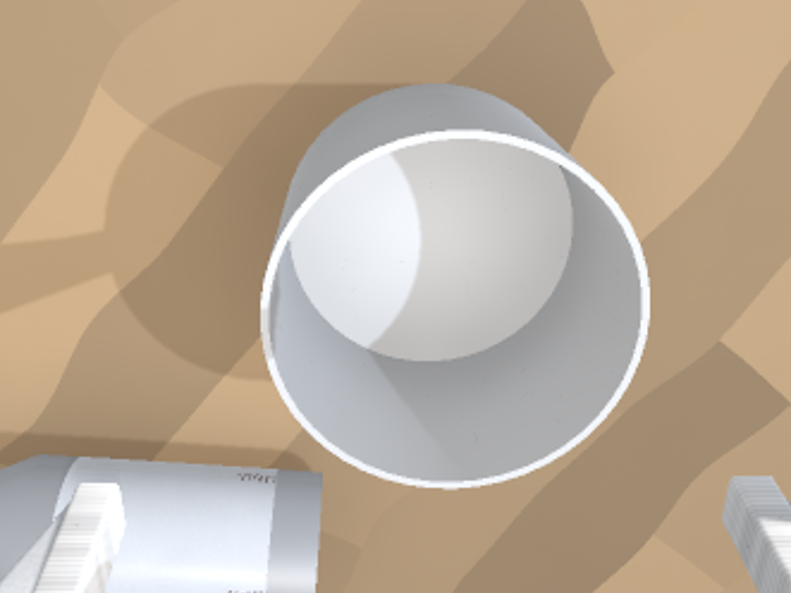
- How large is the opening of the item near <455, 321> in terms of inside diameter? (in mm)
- 92 mm
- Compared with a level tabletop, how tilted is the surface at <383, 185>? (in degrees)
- 0°
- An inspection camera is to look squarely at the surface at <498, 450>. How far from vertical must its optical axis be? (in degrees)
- 89°
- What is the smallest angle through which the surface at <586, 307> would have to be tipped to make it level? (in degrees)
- 89°
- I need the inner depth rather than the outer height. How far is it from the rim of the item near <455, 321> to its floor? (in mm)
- 68 mm
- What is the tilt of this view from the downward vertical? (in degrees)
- 23°
